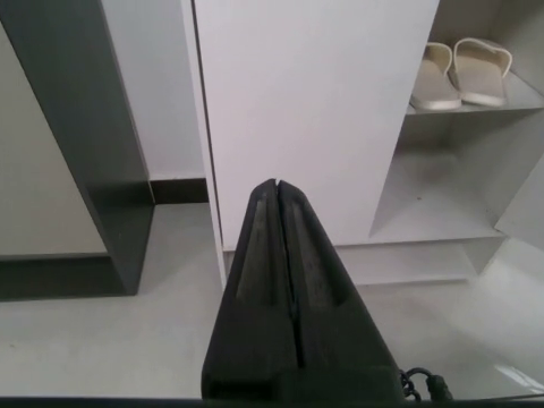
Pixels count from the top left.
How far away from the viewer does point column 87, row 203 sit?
Roughly 49.7 centimetres
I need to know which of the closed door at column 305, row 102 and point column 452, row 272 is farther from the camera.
Point column 452, row 272
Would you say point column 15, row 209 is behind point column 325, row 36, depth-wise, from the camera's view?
Yes
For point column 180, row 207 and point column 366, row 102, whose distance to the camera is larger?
Point column 180, row 207
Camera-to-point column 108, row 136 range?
Roughly 57.3 centimetres
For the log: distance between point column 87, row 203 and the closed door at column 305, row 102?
Roughly 32.3 centimetres
